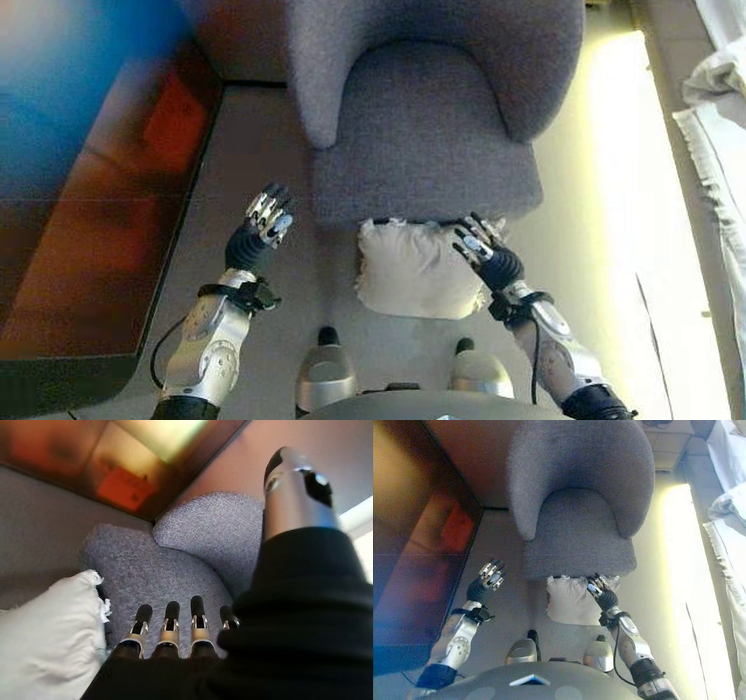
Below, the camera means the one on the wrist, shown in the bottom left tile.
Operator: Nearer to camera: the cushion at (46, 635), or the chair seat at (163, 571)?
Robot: the cushion
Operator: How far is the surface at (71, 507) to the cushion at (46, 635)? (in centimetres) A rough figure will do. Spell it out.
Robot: seventy-six centimetres
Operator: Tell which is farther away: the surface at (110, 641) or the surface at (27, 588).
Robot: the surface at (27, 588)
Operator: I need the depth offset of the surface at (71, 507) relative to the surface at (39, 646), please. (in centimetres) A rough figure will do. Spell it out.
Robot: fifty-seven centimetres
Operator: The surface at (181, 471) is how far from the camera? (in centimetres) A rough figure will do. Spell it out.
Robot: one hundred eleven centimetres
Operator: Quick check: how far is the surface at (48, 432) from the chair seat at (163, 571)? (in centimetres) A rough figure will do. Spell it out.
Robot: eighty centimetres
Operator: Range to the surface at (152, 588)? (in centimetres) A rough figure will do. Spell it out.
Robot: forty-five centimetres
